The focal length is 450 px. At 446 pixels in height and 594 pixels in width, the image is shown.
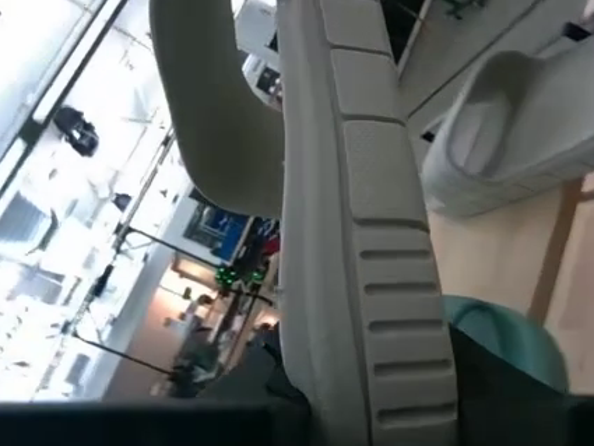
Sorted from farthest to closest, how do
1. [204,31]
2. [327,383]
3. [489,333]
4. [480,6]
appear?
1. [480,6]
2. [489,333]
3. [204,31]
4. [327,383]

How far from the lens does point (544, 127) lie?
10.48 inches

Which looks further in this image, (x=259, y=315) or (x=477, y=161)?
(x=259, y=315)

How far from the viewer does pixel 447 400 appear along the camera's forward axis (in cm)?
6.0

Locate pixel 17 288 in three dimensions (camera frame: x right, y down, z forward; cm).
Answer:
(-227.1, 53.5, 371.6)

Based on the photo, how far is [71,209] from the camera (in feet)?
12.290

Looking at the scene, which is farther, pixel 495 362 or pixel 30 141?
pixel 30 141

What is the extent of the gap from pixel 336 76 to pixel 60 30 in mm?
3417

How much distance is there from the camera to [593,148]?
22.3cm

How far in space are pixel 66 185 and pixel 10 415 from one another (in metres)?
4.117

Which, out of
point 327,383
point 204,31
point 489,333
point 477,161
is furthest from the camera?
point 477,161

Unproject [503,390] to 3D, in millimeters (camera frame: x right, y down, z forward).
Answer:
(28, 22, 59)

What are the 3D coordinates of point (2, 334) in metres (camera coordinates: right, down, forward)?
(-2.375, 0.902, 3.679)

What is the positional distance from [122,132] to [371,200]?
414.1 centimetres

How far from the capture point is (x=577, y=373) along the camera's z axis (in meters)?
0.378

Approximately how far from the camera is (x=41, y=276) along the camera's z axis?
3.736 metres

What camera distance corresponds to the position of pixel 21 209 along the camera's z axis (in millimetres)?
3477

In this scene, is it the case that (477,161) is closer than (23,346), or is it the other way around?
(477,161)

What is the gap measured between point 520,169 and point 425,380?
0.249 m

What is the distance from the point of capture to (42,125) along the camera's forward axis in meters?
2.670

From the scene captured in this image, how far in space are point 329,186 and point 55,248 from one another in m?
4.166

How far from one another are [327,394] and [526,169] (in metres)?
0.254

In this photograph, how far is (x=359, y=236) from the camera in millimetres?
70
